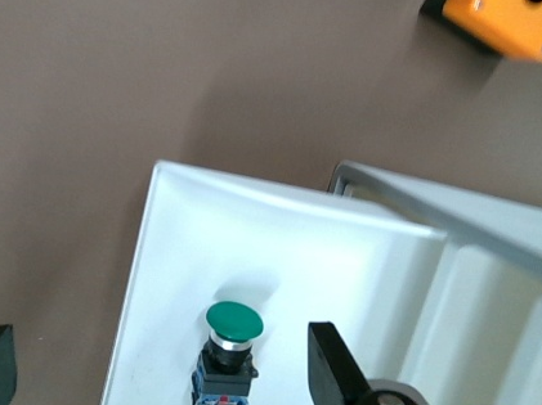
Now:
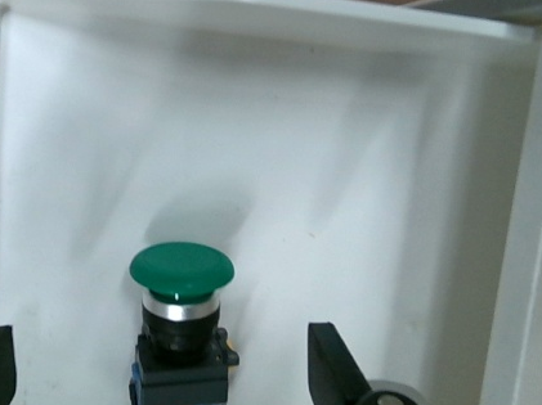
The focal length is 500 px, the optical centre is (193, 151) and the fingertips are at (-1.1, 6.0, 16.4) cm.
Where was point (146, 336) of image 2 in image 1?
[208, 352]
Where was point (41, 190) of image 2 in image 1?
[162, 264]
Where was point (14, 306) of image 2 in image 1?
[135, 323]
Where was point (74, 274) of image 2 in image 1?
[171, 310]
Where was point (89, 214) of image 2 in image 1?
[185, 279]
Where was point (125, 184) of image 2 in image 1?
[207, 266]
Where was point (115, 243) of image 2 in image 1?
[197, 297]
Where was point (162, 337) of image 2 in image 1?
[218, 356]
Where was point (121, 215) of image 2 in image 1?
[203, 282]
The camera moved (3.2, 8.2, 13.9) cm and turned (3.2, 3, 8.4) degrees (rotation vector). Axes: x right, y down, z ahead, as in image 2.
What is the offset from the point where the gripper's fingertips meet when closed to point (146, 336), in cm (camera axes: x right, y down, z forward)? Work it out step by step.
In image 1: (208, 352)
Lens distortion: small
Without the rotation = (208, 352) rotated by (-3.2, -3, -8.4) degrees = (214, 382)
Disparity in x = 214 - 146 = 68 px
Pixels from centre = 214 - 193 = 21 px
Depth = (focal length · move right - pixels from centre · move ahead) / disparity = (500 · 3.2 - 21 · 13.9) / 68 = (1600 - 291.9) / 68 = 1308.1 / 68 = 19.2 cm
Right of the camera = (x - centre x) · depth / focal length = (146 - 193) · 19.2 / 500 = -1.8 cm
Down from the camera = (y - centre y) · depth / focal length = (336 - 151) · 19.2 / 500 = 7.1 cm
Offset = (right, down, depth) - fingertips = (-1.8, 7.1, 19.2) - (-1.1, 6.0, 16.4) = (-0.7, 1.1, 2.8) cm
Would closing now pinch that exact spot? no
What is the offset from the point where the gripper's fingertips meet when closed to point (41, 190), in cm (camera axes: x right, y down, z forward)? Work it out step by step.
In image 1: (162, 264)
Lens distortion: small
Without the rotation = (162, 264) rotated by (-3.2, -3, -8.4) degrees = (154, 299)
Disparity in x = 154 - 41 = 113 px
Pixels from centre = 154 - 193 = -39 px
Depth = (focal length · move right - pixels from centre · move ahead) / disparity = (500 · 3.2 - (-39) · 13.9) / 113 = (1600 - (-542.1)) / 113 = 2142.1 / 113 = 19.0 cm
Right of the camera = (x - centre x) · depth / focal length = (41 - 193) · 19.0 / 500 = -5.8 cm
Down from the camera = (y - centre y) · depth / focal length = (190 - 151) · 19.0 / 500 = 1.5 cm
Offset = (right, down, depth) - fingertips = (-5.8, 1.5, 19.0) - (-1.1, 6.0, 16.4) = (-4.7, -4.5, 2.6) cm
Would closing now pinch that exact spot? no
